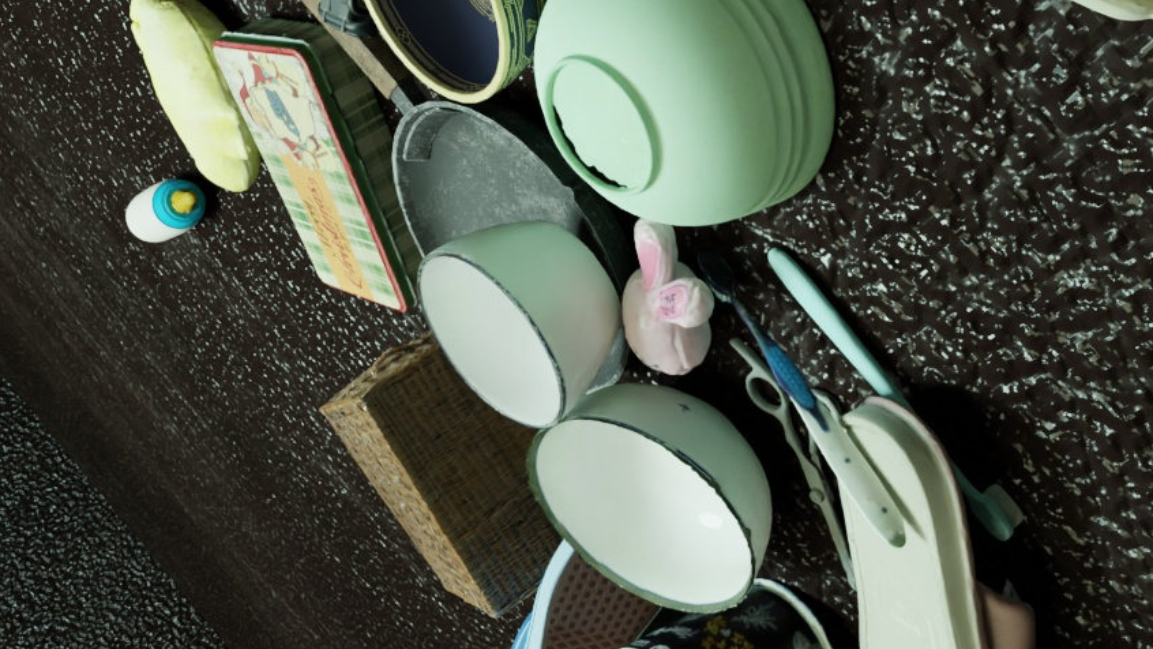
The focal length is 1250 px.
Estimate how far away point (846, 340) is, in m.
0.605
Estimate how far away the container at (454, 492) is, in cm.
91.8
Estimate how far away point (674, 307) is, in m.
0.640
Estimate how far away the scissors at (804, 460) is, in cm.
70.8
